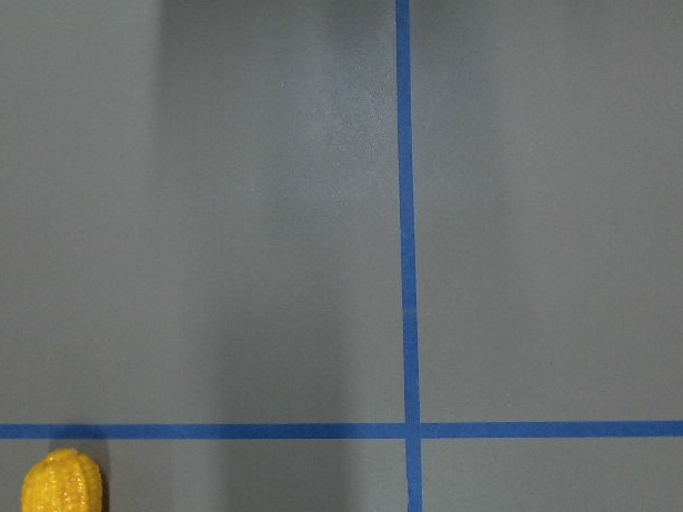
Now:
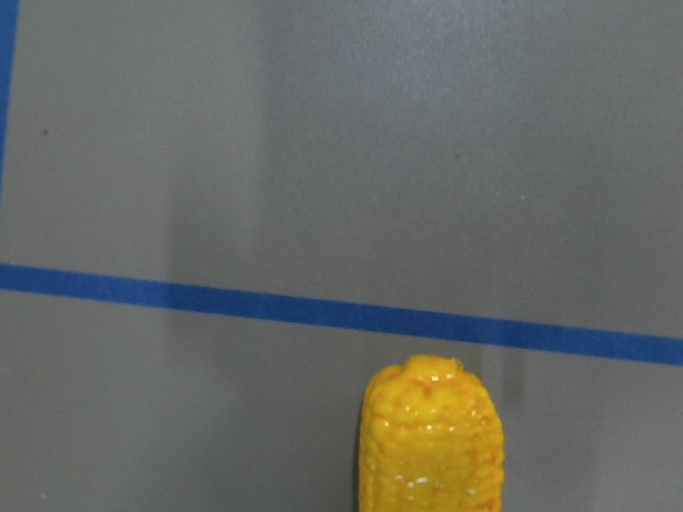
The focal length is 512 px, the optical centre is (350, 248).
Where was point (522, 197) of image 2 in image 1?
[122, 357]
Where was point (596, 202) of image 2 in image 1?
[159, 356]
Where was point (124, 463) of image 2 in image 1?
out of view
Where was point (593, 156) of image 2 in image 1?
[156, 332]
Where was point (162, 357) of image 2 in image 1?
out of view
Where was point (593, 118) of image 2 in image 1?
[154, 313]
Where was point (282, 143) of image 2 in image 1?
[3, 343]
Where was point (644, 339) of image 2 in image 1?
[191, 426]
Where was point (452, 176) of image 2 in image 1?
[87, 350]
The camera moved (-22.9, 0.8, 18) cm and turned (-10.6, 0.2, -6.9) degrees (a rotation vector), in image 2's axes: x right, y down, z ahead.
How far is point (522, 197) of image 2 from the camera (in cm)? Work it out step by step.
In image 1: (122, 357)
Lens distortion: small
Corrected for the turn = (122, 357) rotated by (10.6, -0.2, 6.9) degrees = (118, 233)
Shift in x = 118 - 522 = -404 px
Pixels from centre = 118 - 350 = -232 px
Depth = (focal length × move right - pixels from centre × move ahead) / shift = (512 × (-22.9) - (-232) × 18) / (-404) = (-11724.8 - (-4176)) / (-404) = -7548.8 / (-404) = 18.7 cm
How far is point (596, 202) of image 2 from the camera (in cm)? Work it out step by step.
In image 1: (159, 356)
Lens distortion: small
Corrected for the turn = (159, 356) rotated by (10.6, -0.2, 6.9) degrees = (155, 237)
Shift in x = 155 - 596 = -441 px
Pixels from centre = 155 - 350 = -195 px
Depth = (focal length × move right - pixels from centre × move ahead) / shift = (512 × (-22.9) - (-195) × 18) / (-441) = (-11724.8 - (-3510)) / (-441) = -8214.8 / (-441) = 18.6 cm
